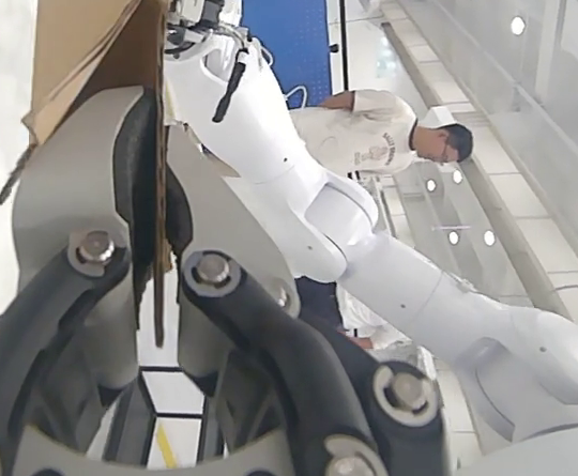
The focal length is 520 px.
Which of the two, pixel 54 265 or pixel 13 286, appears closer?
pixel 54 265

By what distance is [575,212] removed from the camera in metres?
5.468

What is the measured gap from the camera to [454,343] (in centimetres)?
65.6

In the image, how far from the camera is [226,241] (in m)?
0.097

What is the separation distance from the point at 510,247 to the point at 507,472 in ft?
18.767

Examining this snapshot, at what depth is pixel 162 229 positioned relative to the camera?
110mm

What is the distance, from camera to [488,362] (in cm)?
65.5

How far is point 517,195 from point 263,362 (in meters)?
6.297

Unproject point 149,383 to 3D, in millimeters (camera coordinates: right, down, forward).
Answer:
(-650, 685, 2479)

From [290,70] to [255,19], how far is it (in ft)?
1.304

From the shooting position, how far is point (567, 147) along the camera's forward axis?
5292mm

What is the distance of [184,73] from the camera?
1.332 feet

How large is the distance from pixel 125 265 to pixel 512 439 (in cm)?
64.1

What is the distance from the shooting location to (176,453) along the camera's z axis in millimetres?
2929

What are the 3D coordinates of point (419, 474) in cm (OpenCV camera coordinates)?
(1.6, 2.9, 7.6)

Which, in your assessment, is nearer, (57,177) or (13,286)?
(57,177)

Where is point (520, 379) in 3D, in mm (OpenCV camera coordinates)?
(238, 144, 636)

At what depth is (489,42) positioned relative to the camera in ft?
20.111

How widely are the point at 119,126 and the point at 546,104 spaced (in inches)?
240.32

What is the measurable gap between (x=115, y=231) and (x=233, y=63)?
13.72 inches
